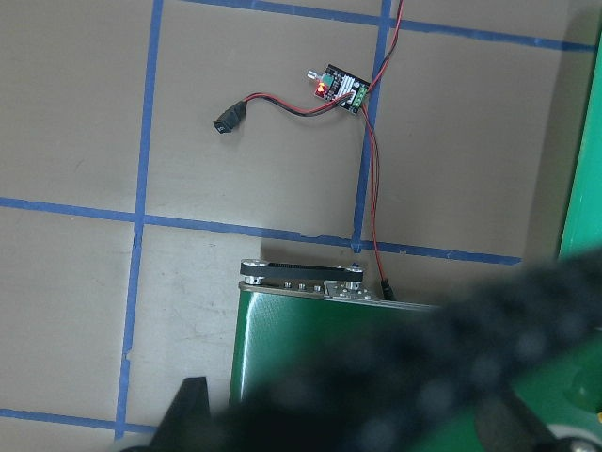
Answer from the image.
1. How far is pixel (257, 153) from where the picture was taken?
47.0cm from the camera.
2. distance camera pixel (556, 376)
Estimated at 42.2cm.
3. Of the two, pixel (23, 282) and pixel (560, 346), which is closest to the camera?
I'd say pixel (560, 346).
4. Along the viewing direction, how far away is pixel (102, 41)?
It's roughly 45.9cm from the lens.
